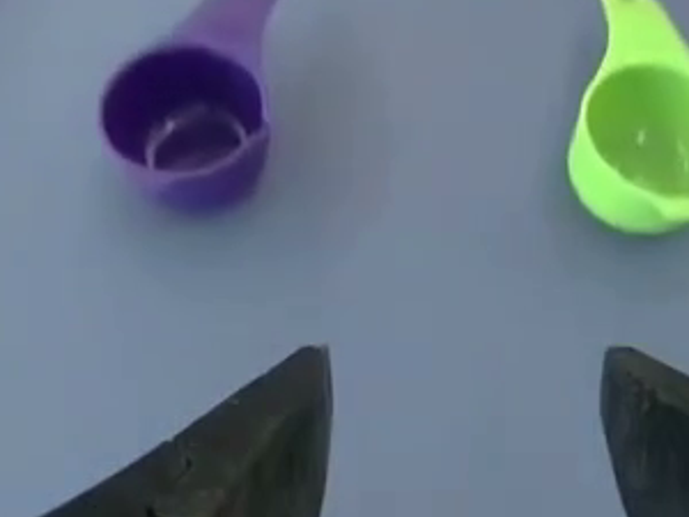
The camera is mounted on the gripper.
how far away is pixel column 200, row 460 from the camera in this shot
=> That's 2.8 inches.
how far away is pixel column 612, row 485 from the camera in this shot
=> That's 12.1 inches.
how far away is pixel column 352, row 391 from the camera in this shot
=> That's 12.8 inches.
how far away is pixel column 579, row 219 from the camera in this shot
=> That's 14.1 inches.
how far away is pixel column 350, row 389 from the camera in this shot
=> That's 12.8 inches.
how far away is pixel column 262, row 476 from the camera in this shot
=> That's 2.8 inches.
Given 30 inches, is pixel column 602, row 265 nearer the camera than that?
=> yes
